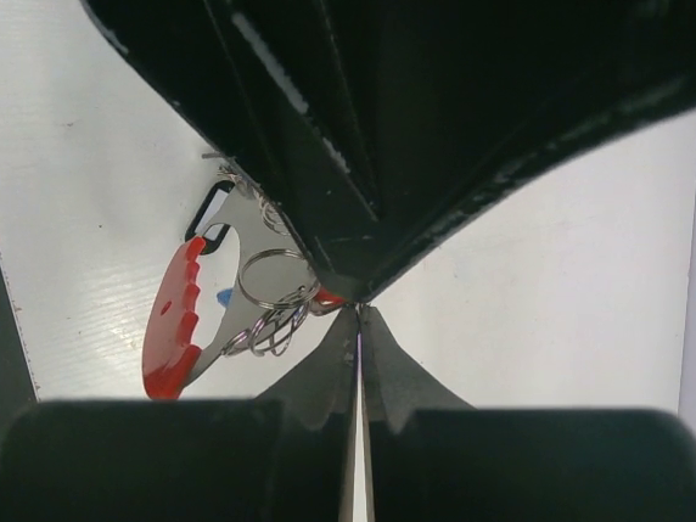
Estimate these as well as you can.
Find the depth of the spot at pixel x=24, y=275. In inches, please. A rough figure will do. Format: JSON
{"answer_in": 10}
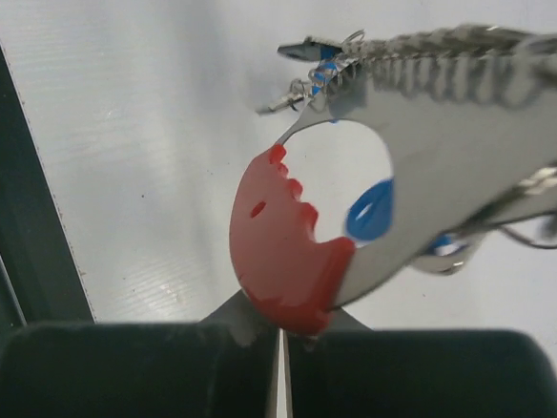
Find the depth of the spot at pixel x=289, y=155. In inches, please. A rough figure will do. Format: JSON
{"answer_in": 11}
